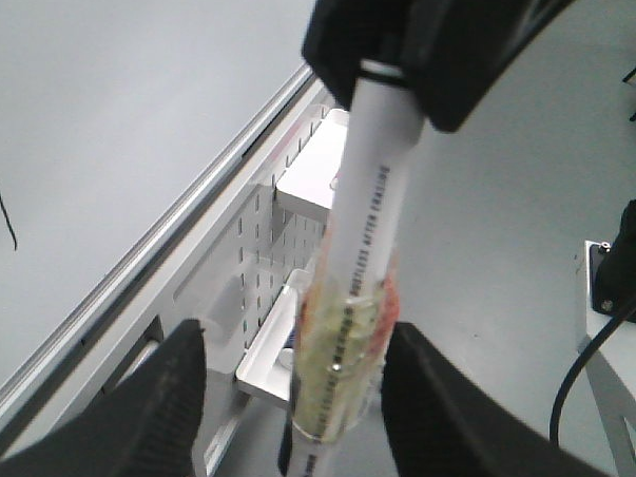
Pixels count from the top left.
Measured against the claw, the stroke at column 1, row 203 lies left.
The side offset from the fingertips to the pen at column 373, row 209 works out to 1.6 cm right.
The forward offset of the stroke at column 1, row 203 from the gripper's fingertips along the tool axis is 11.9 cm.
